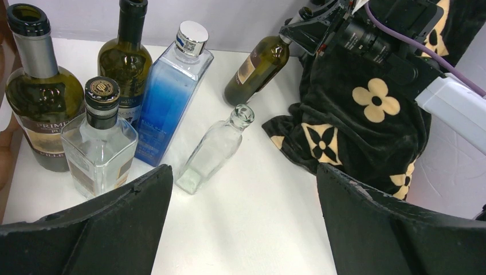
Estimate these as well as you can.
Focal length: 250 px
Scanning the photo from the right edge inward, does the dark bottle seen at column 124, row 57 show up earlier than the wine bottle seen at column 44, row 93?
yes
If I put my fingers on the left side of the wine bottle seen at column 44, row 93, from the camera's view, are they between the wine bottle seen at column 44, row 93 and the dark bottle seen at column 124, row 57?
no
